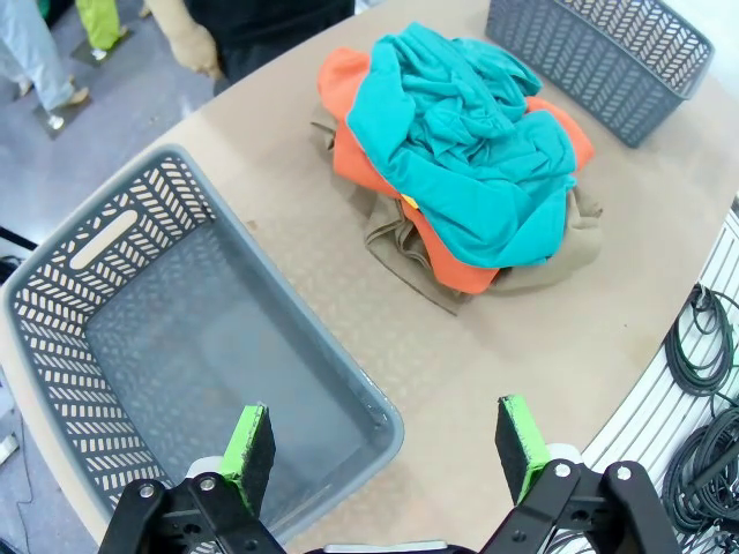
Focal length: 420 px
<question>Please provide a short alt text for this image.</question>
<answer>A robotic gripper's view of a table holding a pile of colourful fabric and two plastic baskets.</answer>
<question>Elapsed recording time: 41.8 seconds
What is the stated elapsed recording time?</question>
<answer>41.8 seconds</answer>
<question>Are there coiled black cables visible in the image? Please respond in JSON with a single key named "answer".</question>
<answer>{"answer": "yes"}</answer>
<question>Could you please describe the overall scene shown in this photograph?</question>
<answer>The photograph looks down on a light brown table bearing a crumpled pile of teal, orange and brown fabric, with an empty grey basket at the left and another grey basket at the upper right. Two black gripper jaws with bright green pads extend in from the bottom edge. Parts of people are visible beyond the table at the upper left, and coiled black cables lie at the right.</answer>
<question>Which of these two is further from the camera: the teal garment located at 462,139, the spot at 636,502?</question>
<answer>The teal garment located at 462,139</answer>
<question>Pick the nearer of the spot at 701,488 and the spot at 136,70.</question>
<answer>The spot at 701,488</answer>
